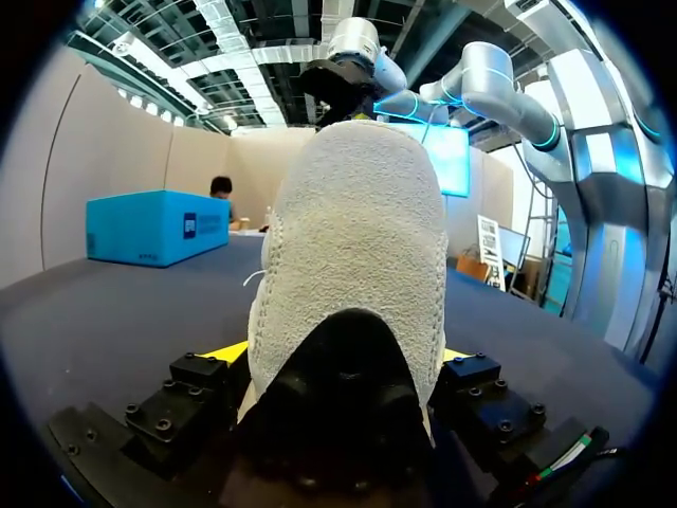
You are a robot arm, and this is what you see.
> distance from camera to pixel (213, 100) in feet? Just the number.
12.2
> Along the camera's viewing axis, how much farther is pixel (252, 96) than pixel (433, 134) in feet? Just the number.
6.5
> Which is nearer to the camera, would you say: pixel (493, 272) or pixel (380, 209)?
pixel (380, 209)
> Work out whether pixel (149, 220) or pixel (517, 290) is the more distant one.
pixel (517, 290)
